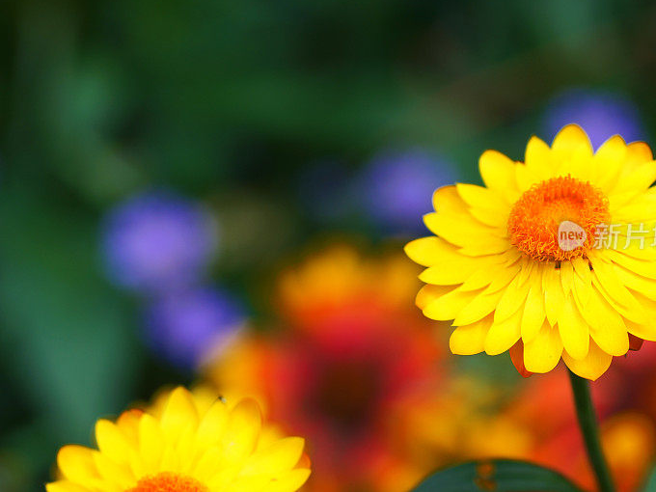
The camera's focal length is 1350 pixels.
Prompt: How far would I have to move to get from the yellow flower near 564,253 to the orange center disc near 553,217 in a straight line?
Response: 0.7 cm

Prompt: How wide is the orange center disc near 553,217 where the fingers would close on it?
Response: 1.8 cm

